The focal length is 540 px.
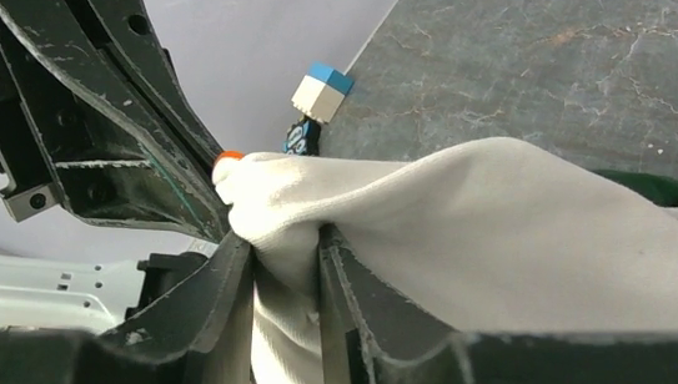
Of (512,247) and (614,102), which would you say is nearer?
(512,247)

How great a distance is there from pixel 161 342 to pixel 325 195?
0.065 meters

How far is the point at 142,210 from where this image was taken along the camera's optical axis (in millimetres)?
185

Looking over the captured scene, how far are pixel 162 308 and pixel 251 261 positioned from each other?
0.136ft

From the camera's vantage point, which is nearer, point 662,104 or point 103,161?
point 103,161

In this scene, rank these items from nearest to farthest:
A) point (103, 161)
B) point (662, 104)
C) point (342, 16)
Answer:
point (103, 161), point (662, 104), point (342, 16)

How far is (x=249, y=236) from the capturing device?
0.417 ft

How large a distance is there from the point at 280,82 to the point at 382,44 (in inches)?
6.79

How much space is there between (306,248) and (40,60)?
0.106 metres

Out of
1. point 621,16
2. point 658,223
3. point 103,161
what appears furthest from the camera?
point 621,16

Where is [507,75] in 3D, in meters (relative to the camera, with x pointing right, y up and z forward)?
(0.137, 0.096, 0.453)

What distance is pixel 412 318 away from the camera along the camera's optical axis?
0.085 metres

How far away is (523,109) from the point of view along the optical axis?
425 millimetres

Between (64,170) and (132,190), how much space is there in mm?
26

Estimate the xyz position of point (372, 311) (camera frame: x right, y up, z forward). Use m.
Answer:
(0.005, -0.019, 0.088)

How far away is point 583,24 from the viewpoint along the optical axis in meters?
0.414

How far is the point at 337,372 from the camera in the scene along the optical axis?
0.324ft

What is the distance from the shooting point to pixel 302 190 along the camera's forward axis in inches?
5.11

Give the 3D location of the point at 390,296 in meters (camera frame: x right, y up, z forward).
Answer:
(0.009, -0.018, 0.096)

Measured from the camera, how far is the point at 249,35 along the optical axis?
0.693 m

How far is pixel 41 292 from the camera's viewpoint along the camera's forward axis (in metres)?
0.430

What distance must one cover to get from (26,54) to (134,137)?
0.159ft

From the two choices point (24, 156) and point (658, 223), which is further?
point (24, 156)
